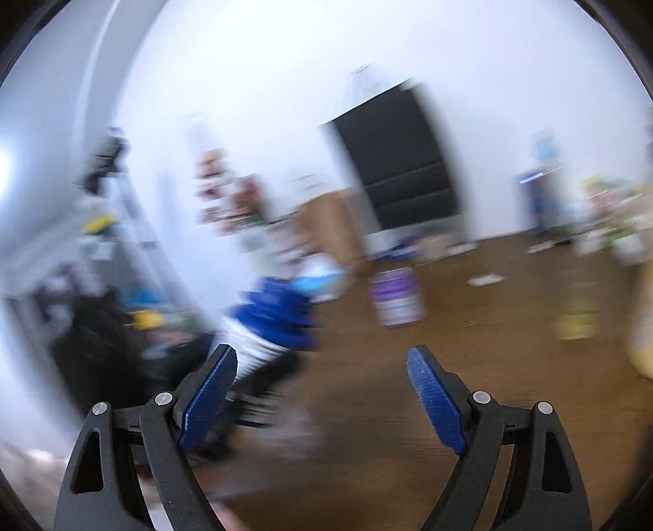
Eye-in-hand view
- Is the distance from the camera to the point at 522,269 smaller than the distance from the camera to the point at 478,180?
Options: No | Yes
- Yes
- Is the distance from the camera to the point at 176,163 smaller than the distance from the camera to the point at 360,81?
Options: Yes | No
- No
- Is the distance from the camera to the point at 236,266 smaller than the distance from the camera to the point at 251,306?
Options: Yes | No
- No
- Using depth, how far is the point at 236,266 from the point at 251,306?
Options: 1.163 m | 1.820 m
- 1.163 m
- How far is the point at 385,319 from me, looking through this camera?
Options: 0.785 m | 0.463 m
- 0.463 m
